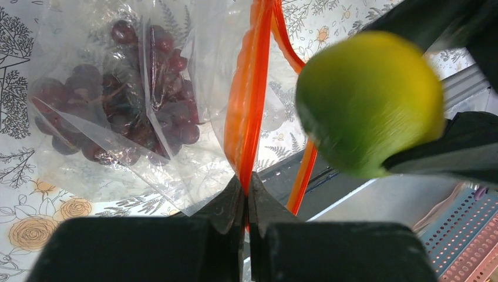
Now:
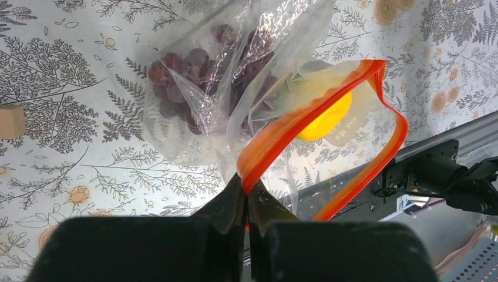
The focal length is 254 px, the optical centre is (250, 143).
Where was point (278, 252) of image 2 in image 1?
on the gripper
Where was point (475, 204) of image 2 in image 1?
moved
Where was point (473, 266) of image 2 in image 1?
[455, 215]
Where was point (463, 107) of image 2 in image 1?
[446, 60]
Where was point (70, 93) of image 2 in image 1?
[13, 67]
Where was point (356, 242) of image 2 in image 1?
on the gripper
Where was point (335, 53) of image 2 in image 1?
[314, 6]
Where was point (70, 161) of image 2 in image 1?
[30, 147]
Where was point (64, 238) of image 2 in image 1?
on the gripper
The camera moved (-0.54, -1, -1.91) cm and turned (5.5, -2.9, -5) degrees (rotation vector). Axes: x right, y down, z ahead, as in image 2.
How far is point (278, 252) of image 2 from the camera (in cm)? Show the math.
Same point in image 1: it moves with the camera, so can't triangulate
Estimated depth ≈ 3.2 cm
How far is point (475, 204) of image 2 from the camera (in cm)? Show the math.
Same point in image 1: it moved, so can't triangulate
Estimated depth ≈ 37.6 cm
